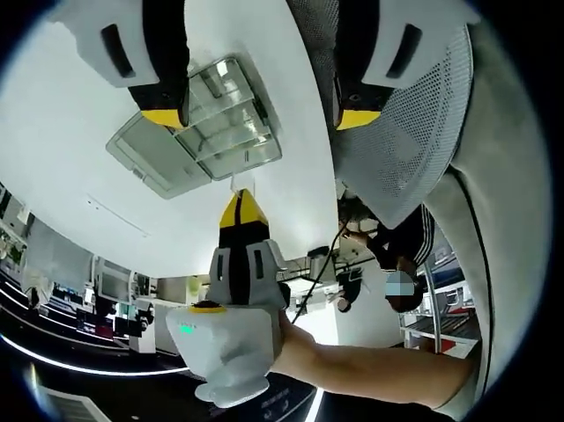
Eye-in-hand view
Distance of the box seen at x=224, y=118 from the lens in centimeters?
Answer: about 24.4 centimeters
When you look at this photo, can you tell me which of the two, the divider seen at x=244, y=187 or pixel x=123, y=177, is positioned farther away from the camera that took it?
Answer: pixel x=123, y=177
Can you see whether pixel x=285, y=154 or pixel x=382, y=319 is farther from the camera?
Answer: pixel x=382, y=319
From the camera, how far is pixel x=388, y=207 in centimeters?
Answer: about 27.1 centimeters
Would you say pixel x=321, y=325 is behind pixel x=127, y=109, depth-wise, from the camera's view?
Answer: yep
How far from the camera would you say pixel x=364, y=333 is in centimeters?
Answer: about 296.8 centimeters
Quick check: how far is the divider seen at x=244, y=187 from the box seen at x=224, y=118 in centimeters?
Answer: about 11.6 centimeters
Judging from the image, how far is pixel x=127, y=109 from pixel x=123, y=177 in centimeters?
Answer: about 16.8 centimeters
